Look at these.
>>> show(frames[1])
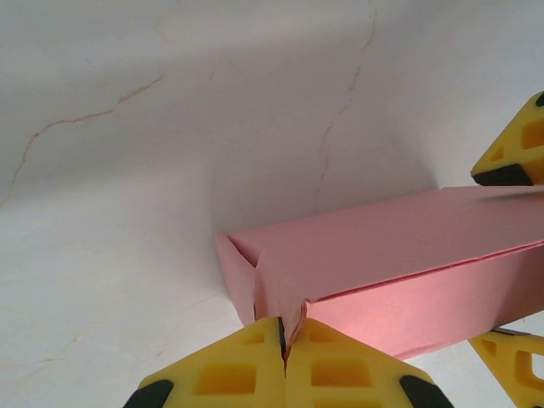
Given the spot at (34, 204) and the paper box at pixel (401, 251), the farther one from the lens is the spot at (34, 204).
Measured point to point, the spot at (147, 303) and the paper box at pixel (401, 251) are 13.6 cm apart.
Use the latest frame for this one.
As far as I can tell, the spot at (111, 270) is 18.9 cm from the camera.
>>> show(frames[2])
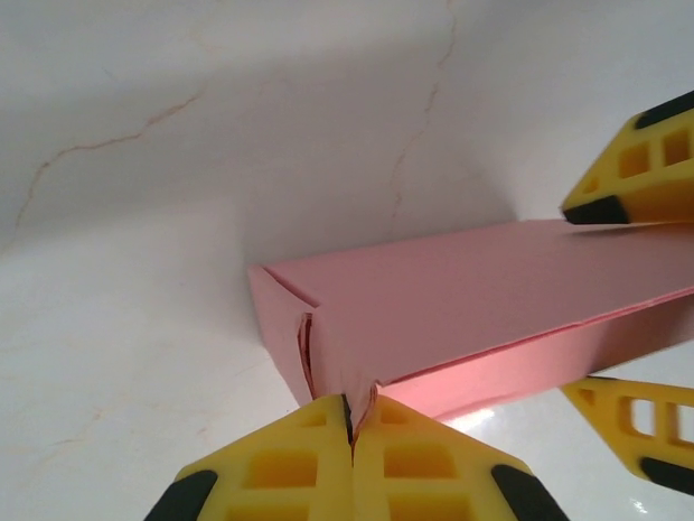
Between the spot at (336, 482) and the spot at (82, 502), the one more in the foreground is the spot at (336, 482).
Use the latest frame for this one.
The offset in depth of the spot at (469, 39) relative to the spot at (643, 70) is -4.5 cm.
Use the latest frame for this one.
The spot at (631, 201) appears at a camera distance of 14.6 cm.
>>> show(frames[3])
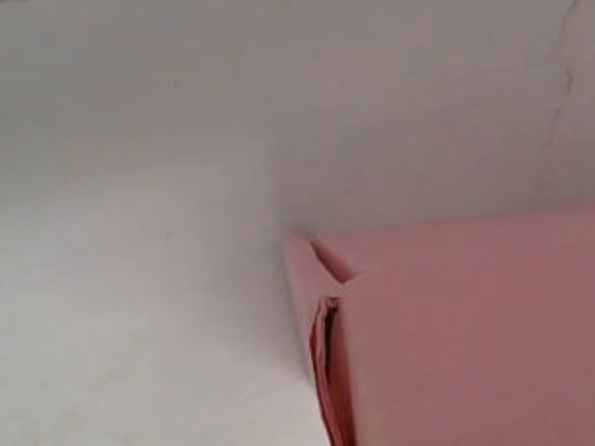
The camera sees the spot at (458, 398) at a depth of 8.4 cm.
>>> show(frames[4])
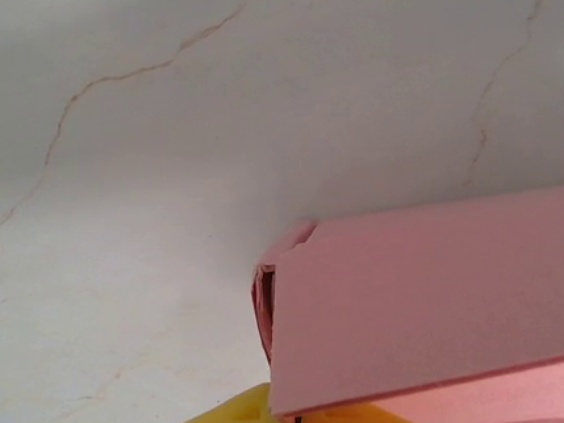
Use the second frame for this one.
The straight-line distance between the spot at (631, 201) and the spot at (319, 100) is 14.2 cm.
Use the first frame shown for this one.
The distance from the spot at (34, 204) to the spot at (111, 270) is 4.9 cm.
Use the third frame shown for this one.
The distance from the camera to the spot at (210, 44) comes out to 19.8 cm.
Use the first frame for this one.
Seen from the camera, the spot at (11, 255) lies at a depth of 17.8 cm.
